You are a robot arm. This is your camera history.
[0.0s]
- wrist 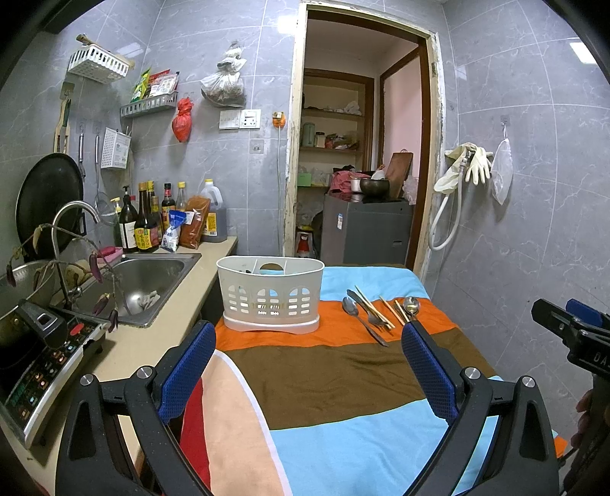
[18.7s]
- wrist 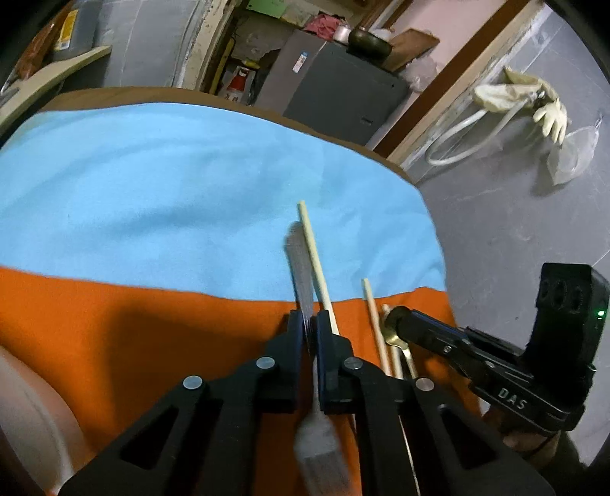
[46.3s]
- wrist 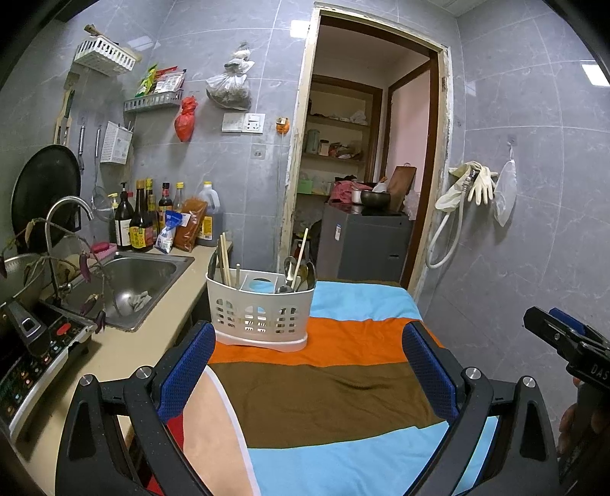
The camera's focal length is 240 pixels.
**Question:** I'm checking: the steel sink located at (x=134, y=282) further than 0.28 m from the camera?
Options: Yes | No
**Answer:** Yes

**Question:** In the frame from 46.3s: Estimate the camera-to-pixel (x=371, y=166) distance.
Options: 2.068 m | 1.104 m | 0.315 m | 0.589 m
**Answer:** 2.068 m

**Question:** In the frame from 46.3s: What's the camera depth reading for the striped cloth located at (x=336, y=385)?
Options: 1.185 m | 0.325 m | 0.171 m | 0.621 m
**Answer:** 0.325 m

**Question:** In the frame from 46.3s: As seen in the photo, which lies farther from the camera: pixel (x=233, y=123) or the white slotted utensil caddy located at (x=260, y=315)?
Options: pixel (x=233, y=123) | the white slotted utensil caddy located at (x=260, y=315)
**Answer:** pixel (x=233, y=123)

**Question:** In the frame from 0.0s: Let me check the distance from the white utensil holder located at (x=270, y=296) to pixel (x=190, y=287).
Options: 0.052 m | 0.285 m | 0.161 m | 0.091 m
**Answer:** 0.285 m

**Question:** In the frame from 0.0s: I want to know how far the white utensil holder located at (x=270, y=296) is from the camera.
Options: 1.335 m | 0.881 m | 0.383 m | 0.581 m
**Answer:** 0.383 m

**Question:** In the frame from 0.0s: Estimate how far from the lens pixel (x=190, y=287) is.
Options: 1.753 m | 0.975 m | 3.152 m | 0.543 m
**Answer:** 0.543 m

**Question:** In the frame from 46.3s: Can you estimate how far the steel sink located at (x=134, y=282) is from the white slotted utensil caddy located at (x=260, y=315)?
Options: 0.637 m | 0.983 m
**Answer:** 0.637 m

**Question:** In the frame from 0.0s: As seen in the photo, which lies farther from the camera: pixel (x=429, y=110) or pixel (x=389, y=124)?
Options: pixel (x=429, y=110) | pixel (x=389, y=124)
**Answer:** pixel (x=389, y=124)

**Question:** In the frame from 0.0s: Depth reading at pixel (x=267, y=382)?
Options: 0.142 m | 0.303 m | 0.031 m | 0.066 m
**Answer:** 0.303 m

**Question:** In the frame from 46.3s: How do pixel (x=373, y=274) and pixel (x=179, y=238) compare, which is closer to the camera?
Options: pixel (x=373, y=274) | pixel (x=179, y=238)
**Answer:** pixel (x=179, y=238)

